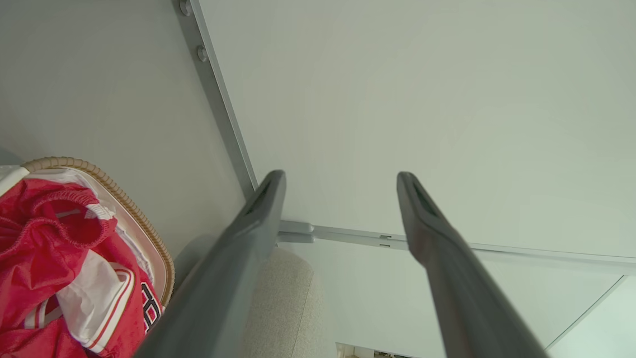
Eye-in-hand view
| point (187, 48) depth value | 0.686 meters |
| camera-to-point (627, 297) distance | 0.778 meters |
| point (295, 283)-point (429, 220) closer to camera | point (429, 220) |
